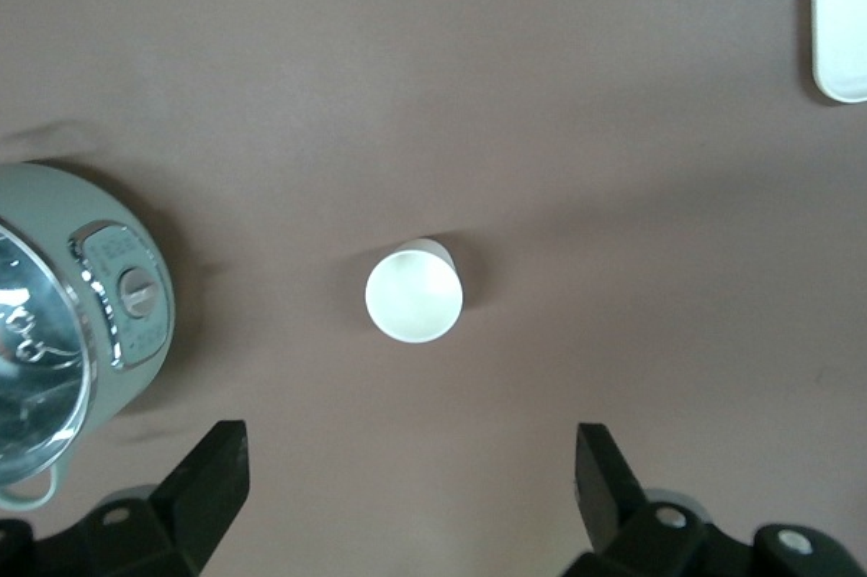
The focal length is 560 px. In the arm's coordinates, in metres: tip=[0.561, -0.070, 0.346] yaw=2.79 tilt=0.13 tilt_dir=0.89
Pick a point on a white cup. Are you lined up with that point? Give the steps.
White cup: at (415, 297)
Spot straight below the gripper: (451, 228)
Gap right in the picture ≈ -0.027 m
Gap up in the picture ≈ -0.042 m
Picture right, in the arm's axes = (cos(yaw), sin(yaw)) = (cos(2.79), sin(2.79)) = (-0.939, 0.344)
Picture up, in the arm's axes = (-sin(yaw), cos(yaw)) = (-0.344, -0.939)
Move = gap right × picture right + gap up × picture up = -0.027 × (-0.939, 0.344) + (-0.042) × (-0.344, -0.939) = (0.040, 0.030) m
Goal = tip + move = (0.561, -0.070) + (0.040, 0.030) = (0.601, -0.040) m
Length of the move = √(0.040² + 0.030²) = 0.050 m
Lined up (within 0.02 m)? 0.050 ≥ 0.02, so no
